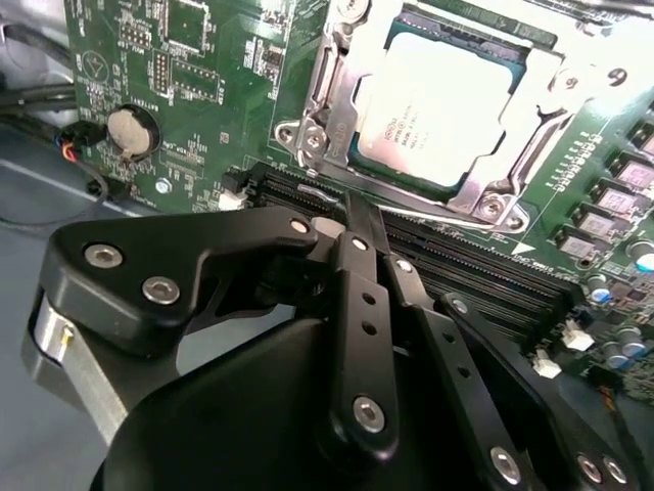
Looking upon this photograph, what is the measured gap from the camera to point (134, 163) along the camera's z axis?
18.7 centimetres

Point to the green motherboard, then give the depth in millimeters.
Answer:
(205,61), 151 millimeters

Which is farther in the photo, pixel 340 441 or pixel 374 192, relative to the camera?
pixel 374 192

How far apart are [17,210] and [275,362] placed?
0.560 ft

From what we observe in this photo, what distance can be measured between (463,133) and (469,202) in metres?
0.026

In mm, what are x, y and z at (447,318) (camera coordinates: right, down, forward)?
(30, 19, 101)

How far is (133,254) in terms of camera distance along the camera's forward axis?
2.95 inches

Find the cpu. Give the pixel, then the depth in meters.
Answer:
(439, 107), 0.131 meters

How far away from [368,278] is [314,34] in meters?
0.087

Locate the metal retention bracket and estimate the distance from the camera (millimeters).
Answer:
[306, 132], 150 millimeters

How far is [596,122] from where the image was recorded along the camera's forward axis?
12.7 cm

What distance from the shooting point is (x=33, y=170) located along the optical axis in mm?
201

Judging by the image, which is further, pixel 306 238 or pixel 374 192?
pixel 374 192

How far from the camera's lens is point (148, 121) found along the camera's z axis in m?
0.170

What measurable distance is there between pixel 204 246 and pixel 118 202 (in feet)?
0.447

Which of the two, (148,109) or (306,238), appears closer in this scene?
(306,238)

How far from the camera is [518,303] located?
17.1 cm

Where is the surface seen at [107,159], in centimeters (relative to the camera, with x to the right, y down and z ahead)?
(-10.3, -4.0, 19.1)

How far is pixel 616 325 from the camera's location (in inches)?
6.59

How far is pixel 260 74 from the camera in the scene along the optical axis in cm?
14.8
